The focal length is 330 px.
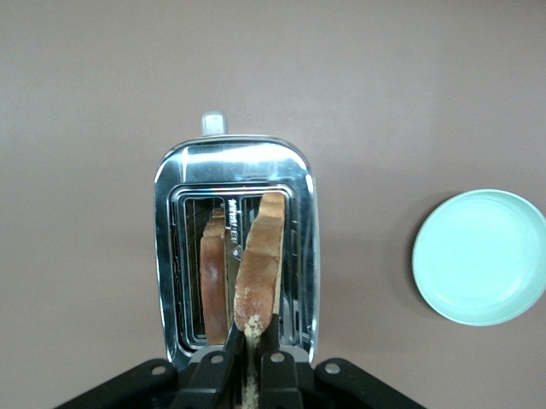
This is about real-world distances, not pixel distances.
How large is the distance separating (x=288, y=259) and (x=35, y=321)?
45.8 cm

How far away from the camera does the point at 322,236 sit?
489 millimetres

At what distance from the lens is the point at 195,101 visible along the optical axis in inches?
18.49

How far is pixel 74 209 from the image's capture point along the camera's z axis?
1.611 ft

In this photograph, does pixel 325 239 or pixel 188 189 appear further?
pixel 325 239

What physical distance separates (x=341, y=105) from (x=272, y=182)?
230 millimetres

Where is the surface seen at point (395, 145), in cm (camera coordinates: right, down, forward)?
(17.1, -9.0, 47.1)

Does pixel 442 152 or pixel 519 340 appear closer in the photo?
pixel 442 152

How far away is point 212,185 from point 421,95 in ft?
1.112

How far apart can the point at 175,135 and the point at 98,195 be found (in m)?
0.147

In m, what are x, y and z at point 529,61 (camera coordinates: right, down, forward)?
(0.350, -0.203, 0.454)

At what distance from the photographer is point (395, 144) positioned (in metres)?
0.471

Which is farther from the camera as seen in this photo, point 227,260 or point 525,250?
point 525,250

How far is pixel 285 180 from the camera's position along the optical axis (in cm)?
29.7

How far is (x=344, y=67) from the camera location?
18.11 inches

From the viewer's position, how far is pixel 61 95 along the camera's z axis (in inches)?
18.57

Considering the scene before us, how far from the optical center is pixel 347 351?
51.0cm

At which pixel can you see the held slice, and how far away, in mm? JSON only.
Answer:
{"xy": [260, 263], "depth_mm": 133}
